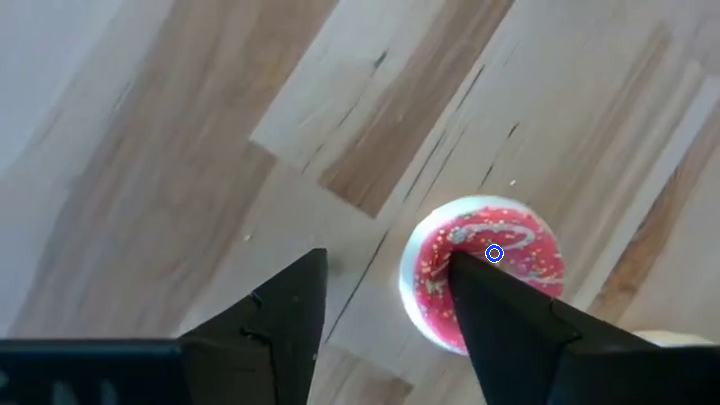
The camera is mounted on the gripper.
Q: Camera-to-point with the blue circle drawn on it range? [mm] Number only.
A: 103
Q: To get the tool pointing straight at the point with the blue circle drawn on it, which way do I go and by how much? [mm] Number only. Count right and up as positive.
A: [27, 7]
